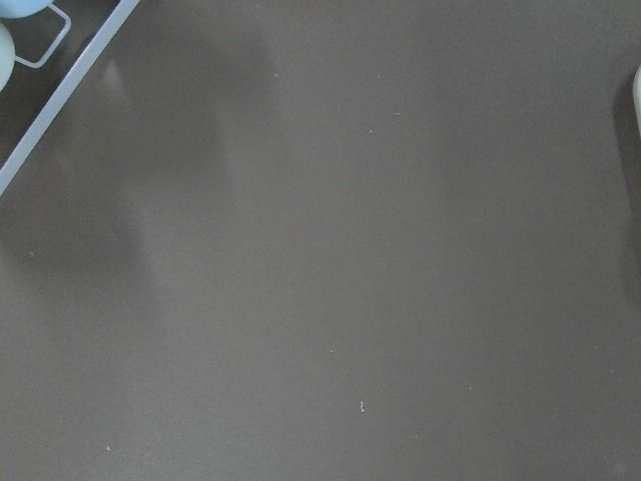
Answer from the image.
How far is the spot at pixel (462,75) from where the picture was taken (meters)? Round it. Just the number. -> 0.32
Give the depth of the spot at pixel (189,233) relative to the camera. Measure in meters. Round it. Just the number. -> 0.34
Could you work out the distance between the spot at pixel (573,309) and the spot at pixel (189,233) (meters)? Round it. Just the number. -> 0.27
Looking at this photo, what's the depth of the spot at pixel (159,383) (meters)? Round it. Just the number. -> 0.34
Tell me if the spot at pixel (226,108) is nearer to the camera than 0.1 m. Return a boolean. -> false
What's the spatial distance between the spot at pixel (265,207) and the spot at pixel (159,383) (meters)? Round it. Just the number. -> 0.15
How far away does the spot at pixel (573,309) sit from the point where this was shot (meters)? Round it. Just the number. -> 0.32
i need the depth for the spot at pixel (36,88)
Measure in meters. Round it. Just the number. -> 0.33
